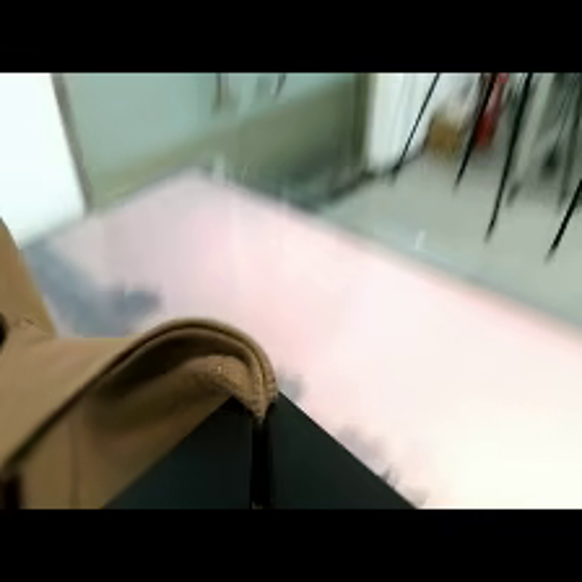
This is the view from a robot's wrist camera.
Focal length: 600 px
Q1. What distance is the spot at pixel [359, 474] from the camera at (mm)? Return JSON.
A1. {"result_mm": 138}

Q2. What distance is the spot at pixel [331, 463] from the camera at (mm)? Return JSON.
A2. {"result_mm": 142}

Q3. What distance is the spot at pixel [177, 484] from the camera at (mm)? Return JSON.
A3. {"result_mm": 130}

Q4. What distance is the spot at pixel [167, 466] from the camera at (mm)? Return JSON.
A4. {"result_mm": 138}

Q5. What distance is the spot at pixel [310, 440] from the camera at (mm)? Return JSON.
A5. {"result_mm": 157}

